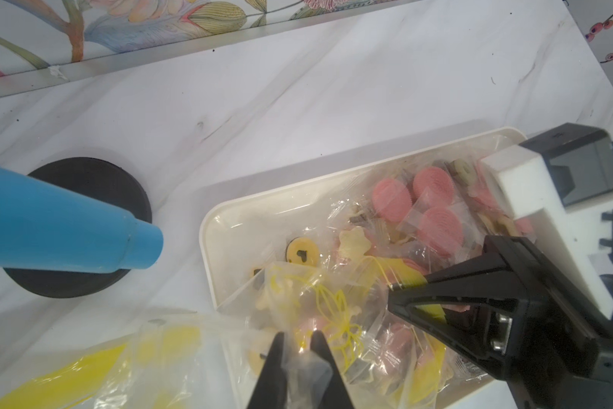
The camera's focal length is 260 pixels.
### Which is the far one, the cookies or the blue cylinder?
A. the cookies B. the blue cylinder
A

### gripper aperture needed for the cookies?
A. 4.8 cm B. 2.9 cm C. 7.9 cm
A

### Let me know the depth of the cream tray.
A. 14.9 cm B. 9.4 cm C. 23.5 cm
C

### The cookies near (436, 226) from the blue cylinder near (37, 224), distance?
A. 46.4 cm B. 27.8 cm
B

